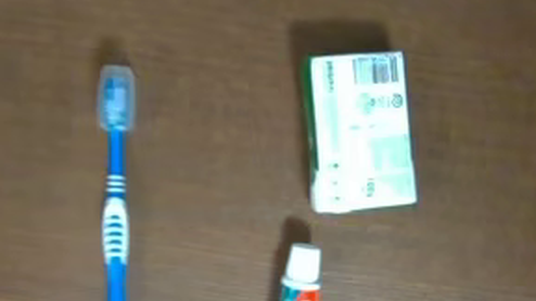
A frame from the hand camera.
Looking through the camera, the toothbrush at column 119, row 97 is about 33 cm away.
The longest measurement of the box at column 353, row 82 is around 8 cm.
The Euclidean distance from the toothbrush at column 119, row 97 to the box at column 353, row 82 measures 13 cm.
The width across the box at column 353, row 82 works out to 6 cm.
